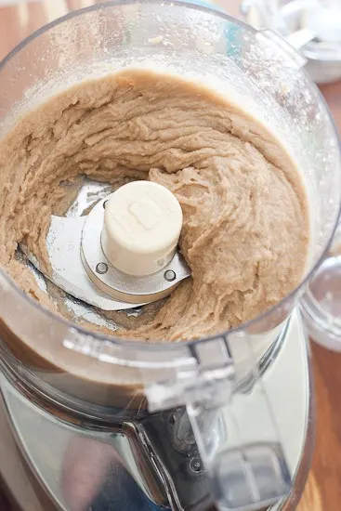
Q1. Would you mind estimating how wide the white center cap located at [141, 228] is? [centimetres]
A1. About 4.1 cm across.

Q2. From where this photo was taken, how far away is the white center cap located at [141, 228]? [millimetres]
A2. Close to 530 mm.

